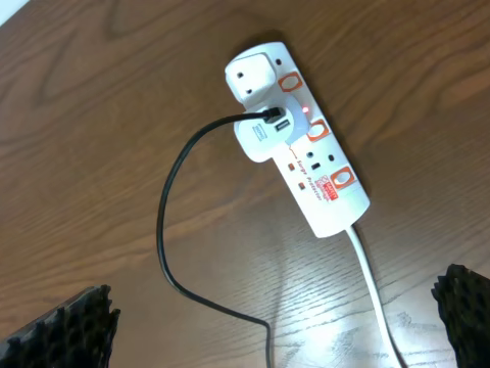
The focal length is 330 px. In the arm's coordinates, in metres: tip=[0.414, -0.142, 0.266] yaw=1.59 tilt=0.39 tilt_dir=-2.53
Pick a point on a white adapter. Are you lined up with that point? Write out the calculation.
White adapter: at (266, 82)
Where the gripper would land: (318, 190)
Gap right in the image ≈ -0.052 m
Gap up in the image ≈ 0.108 m
Image right, in the arm's axes = (cos(yaw), sin(yaw)) = (cos(1.59), sin(1.59)) = (-0.019, 1.000)
Image up, in the arm's axes = (-sin(yaw), cos(yaw)) = (-1.000, -0.019)
Move = gap right · image right + gap up · image up = -0.052 · (-0.019, 1.000) + 0.108 · (-1.000, -0.019) = (-0.107, -0.054) m
Target = tip + move = (0.414, -0.142) + (-0.107, -0.054) = (0.307, -0.196) m
Length of the move = √((-0.107)² + (-0.054)²) = 0.120 m
Lined up (within 0.02 m)? 0.120 ≥ 0.02, so no
